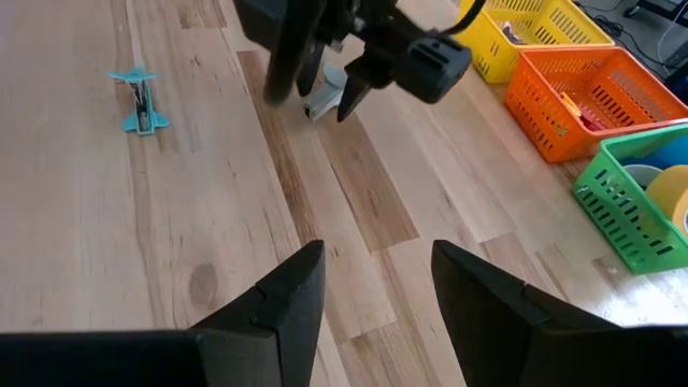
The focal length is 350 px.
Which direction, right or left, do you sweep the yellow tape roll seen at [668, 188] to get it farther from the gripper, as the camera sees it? right
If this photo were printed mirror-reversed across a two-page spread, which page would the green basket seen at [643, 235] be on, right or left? left
